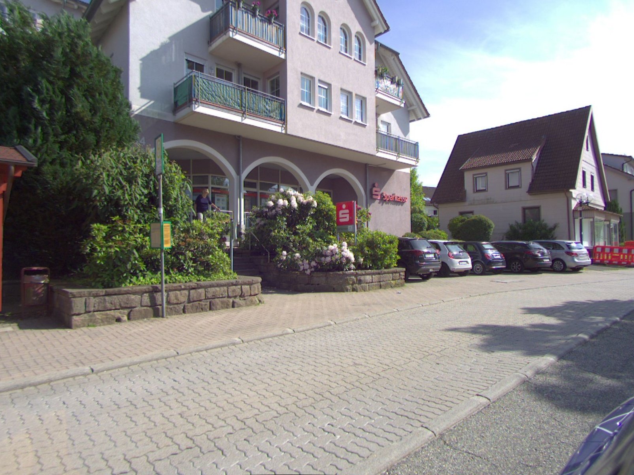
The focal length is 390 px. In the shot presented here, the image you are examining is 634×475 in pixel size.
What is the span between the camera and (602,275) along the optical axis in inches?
720

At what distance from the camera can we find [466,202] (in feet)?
102

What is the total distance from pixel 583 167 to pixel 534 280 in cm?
1705

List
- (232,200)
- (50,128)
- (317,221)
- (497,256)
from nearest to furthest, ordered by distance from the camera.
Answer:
1. (50,128)
2. (317,221)
3. (232,200)
4. (497,256)

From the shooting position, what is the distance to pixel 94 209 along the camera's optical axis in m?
7.38

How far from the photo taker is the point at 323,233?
12138 mm

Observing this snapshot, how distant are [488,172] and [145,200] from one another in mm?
27734

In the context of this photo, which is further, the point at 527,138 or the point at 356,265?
the point at 527,138

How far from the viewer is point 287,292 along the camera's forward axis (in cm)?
1064

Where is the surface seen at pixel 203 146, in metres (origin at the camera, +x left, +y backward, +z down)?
(4.20, -14.20, -3.23)

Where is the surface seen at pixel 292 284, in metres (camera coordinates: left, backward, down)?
(0.72, -11.30, 1.28)

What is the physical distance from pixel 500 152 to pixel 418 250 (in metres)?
20.4

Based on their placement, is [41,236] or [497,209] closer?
[41,236]

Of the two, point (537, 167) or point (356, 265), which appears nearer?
point (356, 265)

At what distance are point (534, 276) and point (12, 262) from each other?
1851cm

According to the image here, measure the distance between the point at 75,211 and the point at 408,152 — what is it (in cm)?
1660

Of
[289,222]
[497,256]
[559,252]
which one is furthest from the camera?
[559,252]

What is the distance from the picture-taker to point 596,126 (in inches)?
1190

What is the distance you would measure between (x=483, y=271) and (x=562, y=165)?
1436 centimetres

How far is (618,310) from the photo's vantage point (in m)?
9.01

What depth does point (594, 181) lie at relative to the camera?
101 feet

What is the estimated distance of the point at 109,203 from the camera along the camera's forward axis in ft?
24.3

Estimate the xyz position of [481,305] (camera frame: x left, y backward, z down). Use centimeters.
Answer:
(-387, -960, 155)
